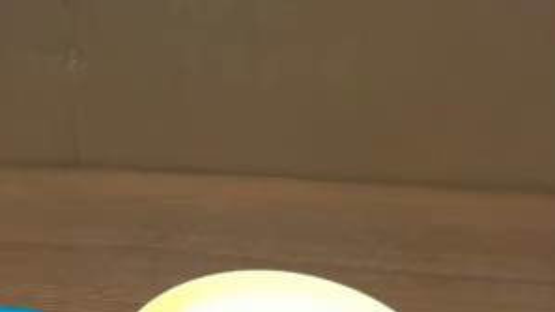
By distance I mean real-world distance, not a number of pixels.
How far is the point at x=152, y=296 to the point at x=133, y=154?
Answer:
Around 23cm.
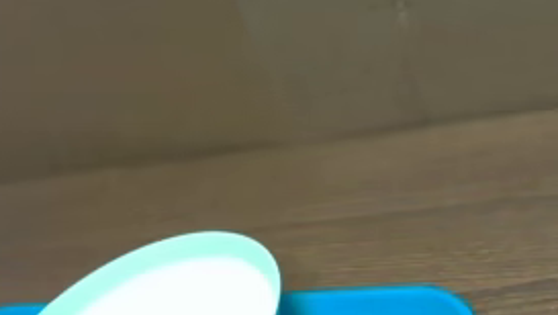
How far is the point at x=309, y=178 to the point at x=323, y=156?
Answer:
Around 4cm.
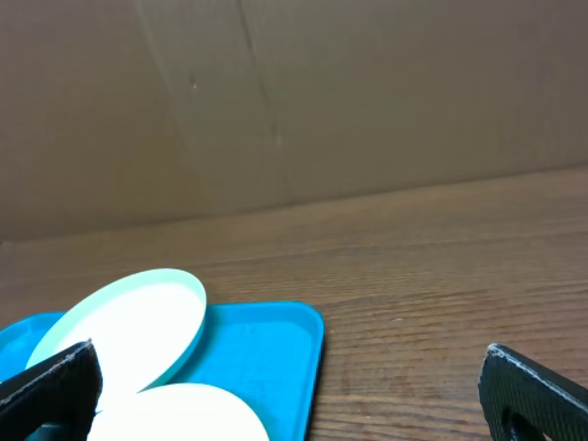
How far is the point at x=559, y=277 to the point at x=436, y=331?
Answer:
Around 13cm.
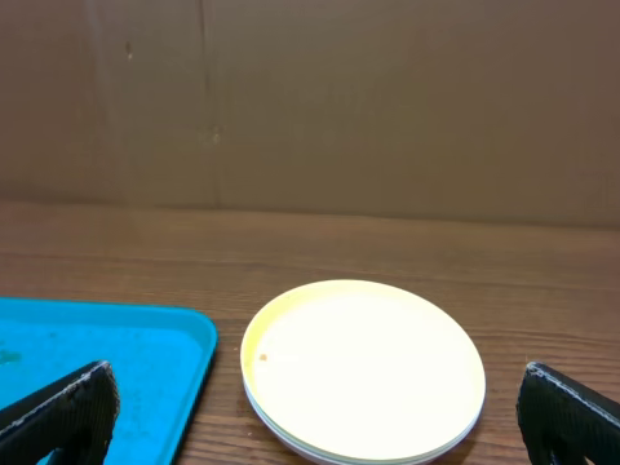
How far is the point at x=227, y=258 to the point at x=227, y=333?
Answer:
Around 14cm.
